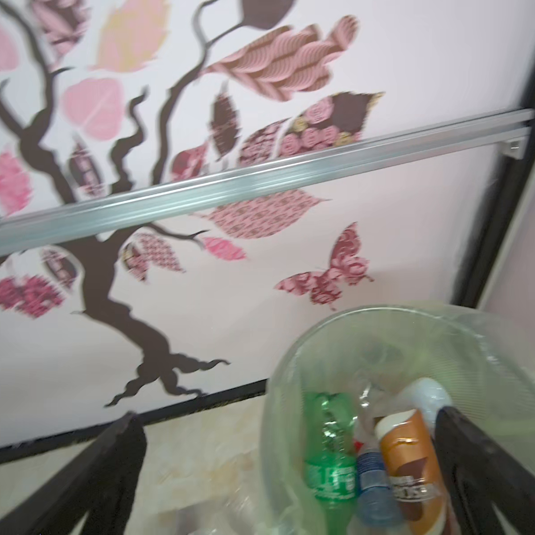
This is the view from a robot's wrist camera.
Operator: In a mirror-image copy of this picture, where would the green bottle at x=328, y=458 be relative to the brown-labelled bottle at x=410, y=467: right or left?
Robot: right
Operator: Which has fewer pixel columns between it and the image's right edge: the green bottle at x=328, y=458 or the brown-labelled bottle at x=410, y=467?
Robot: the brown-labelled bottle
